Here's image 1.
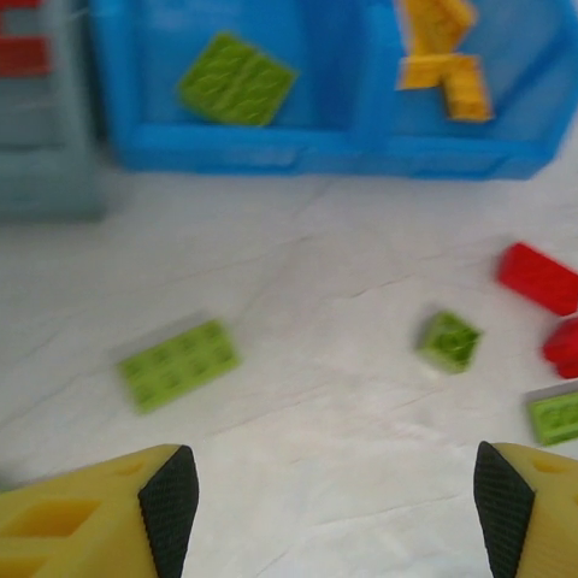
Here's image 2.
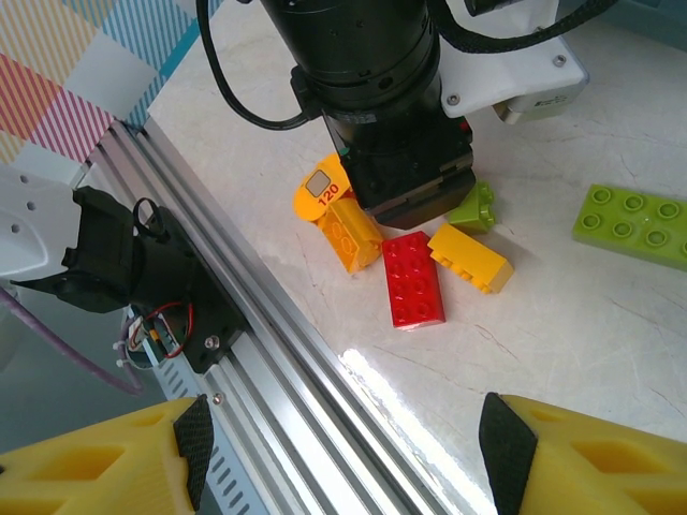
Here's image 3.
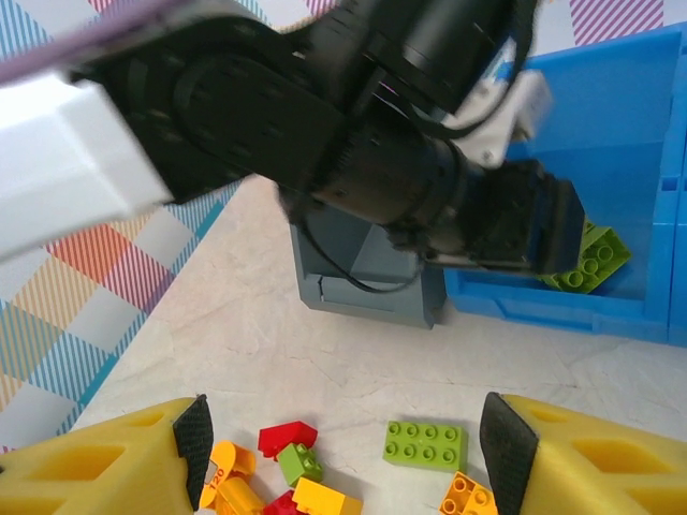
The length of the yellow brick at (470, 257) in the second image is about 0.05 m.
